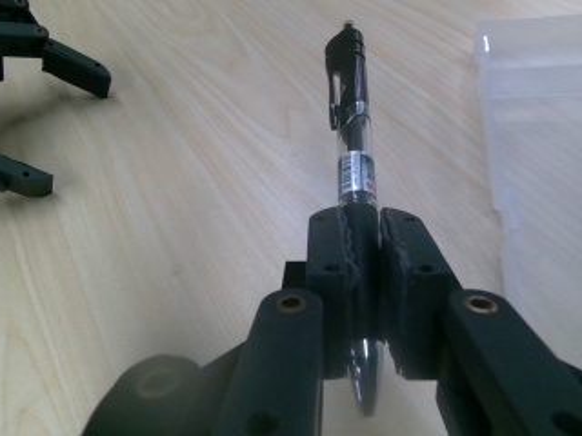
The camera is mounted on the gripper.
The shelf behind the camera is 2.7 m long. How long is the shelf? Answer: 2.7 m
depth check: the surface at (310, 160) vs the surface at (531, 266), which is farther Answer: The surface at (310, 160).
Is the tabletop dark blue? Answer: No, the tabletop is a light wood colour.
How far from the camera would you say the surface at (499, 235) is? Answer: 16.8cm.
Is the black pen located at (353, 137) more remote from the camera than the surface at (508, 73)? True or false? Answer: False.
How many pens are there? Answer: There is one pen.
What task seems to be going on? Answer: A robot gripper seems to be picking up or moving a pen over a table.
